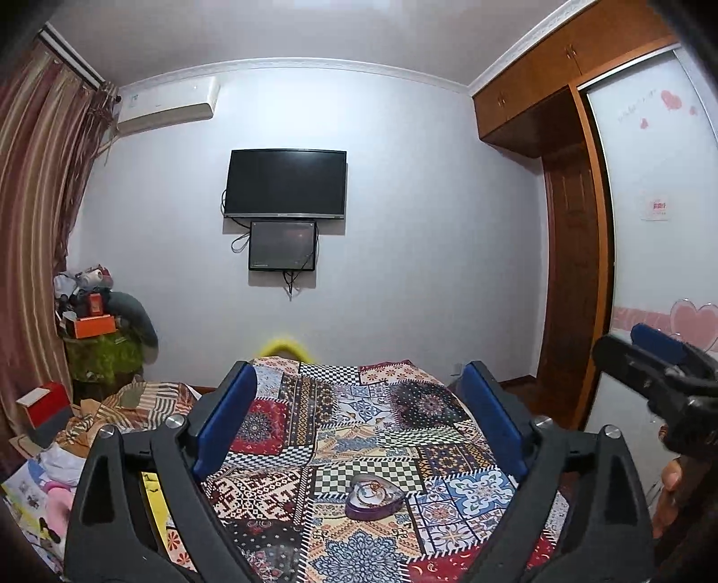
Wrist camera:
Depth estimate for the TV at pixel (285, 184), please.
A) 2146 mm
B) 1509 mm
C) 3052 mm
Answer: B)
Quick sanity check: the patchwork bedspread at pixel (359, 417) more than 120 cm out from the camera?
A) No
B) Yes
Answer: A)
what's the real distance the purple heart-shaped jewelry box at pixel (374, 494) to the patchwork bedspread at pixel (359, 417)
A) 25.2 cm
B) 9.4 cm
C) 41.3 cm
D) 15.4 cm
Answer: C)
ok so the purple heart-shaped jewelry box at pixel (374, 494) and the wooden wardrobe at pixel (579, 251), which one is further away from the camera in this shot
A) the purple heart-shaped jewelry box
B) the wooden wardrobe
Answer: B)
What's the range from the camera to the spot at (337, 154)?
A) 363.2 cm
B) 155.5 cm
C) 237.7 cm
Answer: B)
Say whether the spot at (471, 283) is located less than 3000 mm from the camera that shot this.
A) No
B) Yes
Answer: B)
